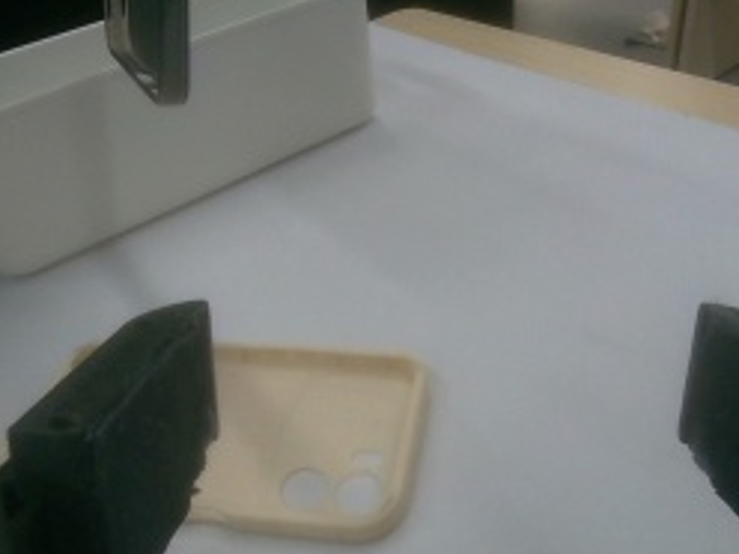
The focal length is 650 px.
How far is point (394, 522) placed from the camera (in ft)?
0.724

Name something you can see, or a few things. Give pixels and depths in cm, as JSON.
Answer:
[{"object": "cream case", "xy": [314, 460], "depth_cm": 24.7}]

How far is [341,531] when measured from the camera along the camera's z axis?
0.719 ft

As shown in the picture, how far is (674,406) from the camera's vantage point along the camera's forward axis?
0.240 metres

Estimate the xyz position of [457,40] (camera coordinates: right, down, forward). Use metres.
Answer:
(0.084, -0.223, 0.614)

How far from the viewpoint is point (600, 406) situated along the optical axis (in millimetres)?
246

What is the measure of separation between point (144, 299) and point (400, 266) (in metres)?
0.136

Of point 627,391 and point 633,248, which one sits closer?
point 627,391

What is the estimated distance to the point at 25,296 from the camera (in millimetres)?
362

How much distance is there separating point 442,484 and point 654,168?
23.4 centimetres

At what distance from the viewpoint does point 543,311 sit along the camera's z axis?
0.953ft

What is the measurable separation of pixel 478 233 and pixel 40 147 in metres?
0.232

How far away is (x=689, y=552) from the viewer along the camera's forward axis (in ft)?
0.648

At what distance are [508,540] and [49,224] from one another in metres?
0.295

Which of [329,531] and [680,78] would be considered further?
[680,78]

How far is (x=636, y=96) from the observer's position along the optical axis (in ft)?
1.567

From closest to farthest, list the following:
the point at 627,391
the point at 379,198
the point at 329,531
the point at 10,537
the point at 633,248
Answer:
the point at 10,537 → the point at 329,531 → the point at 627,391 → the point at 633,248 → the point at 379,198

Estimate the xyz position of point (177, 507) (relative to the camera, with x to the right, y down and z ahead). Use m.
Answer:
(-0.024, 0.029, 0.082)
